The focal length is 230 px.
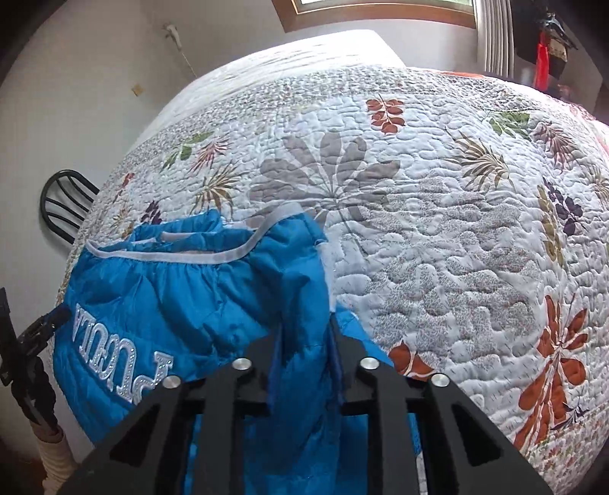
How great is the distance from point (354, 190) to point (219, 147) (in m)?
0.255

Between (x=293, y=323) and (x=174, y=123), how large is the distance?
709 millimetres

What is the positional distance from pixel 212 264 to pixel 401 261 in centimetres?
14.1

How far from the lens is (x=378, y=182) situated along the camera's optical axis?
8.16 inches

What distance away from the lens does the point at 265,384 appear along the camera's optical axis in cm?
6.9

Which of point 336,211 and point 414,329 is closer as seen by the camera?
point 414,329

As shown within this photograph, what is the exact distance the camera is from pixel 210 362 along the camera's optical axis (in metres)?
0.125

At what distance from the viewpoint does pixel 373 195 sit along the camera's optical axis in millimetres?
202

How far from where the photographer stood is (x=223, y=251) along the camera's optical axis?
0.164 meters

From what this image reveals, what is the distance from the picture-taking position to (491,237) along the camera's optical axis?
14.8 centimetres

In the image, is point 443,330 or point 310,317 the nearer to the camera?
point 310,317

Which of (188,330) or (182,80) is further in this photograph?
(182,80)

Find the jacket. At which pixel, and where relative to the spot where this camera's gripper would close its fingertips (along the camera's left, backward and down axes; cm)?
[183, 305], offset (8.5, -1.5, -0.5)

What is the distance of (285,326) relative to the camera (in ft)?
0.368

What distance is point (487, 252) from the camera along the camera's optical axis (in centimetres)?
14.5

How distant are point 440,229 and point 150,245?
280mm

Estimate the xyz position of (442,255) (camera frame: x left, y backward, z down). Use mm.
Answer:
(-107, -159, -3)

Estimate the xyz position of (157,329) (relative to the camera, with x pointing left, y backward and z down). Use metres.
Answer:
(0.111, -0.144, 0.053)
